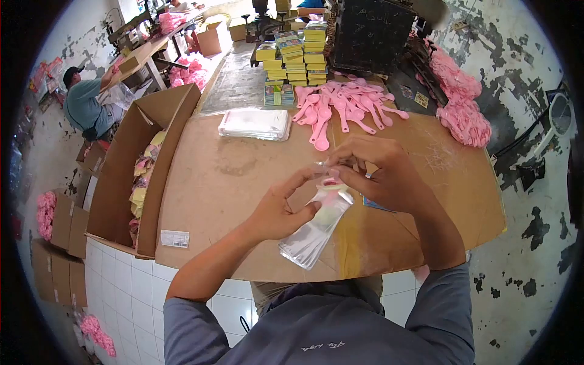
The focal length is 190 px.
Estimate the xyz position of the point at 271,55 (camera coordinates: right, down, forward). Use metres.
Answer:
(-0.077, -0.378, 0.467)

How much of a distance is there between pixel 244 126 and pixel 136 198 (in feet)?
1.80

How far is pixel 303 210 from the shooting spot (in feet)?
0.86

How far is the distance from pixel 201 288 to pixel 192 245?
0.12 m

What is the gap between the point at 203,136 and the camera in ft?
1.62

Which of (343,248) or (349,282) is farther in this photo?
(349,282)

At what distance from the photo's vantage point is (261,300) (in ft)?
1.64

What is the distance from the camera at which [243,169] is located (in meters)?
0.44

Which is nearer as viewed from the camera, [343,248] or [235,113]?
[343,248]

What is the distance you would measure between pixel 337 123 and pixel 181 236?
1.657 feet

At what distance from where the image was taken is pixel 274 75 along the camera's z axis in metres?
0.54

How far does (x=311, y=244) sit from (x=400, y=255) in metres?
0.21

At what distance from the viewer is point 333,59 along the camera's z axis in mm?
457

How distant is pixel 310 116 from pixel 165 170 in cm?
43.2

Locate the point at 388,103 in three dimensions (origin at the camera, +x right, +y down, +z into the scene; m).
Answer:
(0.314, -0.268, 0.553)

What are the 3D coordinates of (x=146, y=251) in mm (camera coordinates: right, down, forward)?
(-356, 167, 310)

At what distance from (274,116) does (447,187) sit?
53.4 centimetres

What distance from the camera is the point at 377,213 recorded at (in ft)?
1.30

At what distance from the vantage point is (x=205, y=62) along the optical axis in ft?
6.41

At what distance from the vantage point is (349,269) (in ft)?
1.16
